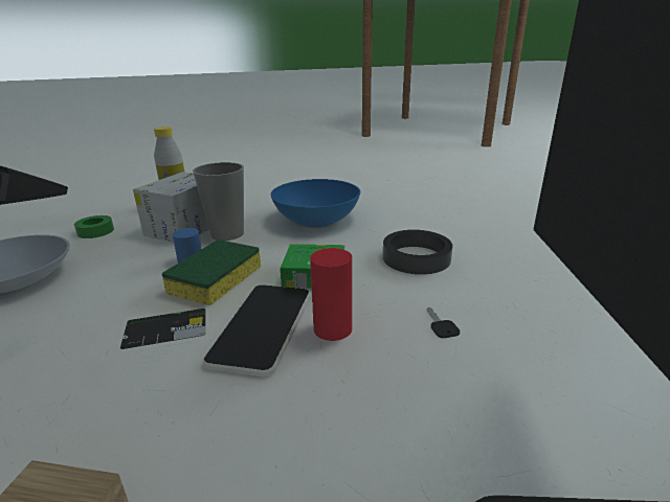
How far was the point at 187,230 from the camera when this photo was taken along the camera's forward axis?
0.614m

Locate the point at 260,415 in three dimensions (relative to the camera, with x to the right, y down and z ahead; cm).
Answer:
(-6.3, 13.9, 36.5)

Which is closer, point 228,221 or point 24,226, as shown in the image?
point 228,221

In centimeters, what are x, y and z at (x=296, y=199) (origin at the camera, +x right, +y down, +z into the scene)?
(-7.0, -9.5, 79.4)

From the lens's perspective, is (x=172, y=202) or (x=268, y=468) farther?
(x=172, y=202)

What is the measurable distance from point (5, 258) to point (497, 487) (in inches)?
26.81

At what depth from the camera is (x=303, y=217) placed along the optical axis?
68.7 cm

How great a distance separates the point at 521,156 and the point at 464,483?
3.324ft

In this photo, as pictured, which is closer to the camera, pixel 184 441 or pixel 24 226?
pixel 184 441

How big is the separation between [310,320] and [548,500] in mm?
277

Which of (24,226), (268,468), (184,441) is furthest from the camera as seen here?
(24,226)

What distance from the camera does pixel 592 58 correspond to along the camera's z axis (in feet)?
0.913

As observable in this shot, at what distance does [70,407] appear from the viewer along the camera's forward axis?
377 millimetres

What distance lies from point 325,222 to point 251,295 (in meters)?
0.223

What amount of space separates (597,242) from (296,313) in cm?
30.9

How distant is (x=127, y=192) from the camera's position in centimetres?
91.8

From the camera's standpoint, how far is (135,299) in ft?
1.752

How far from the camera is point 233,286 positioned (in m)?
0.553

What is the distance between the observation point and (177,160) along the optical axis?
77.1 centimetres

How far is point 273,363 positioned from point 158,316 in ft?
0.566

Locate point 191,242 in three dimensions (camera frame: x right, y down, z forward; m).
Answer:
(-0.199, -0.012, 0.597)

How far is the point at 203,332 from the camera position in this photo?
0.470 meters

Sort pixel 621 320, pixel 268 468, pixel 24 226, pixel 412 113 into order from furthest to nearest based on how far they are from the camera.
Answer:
pixel 412 113 → pixel 24 226 → pixel 268 468 → pixel 621 320
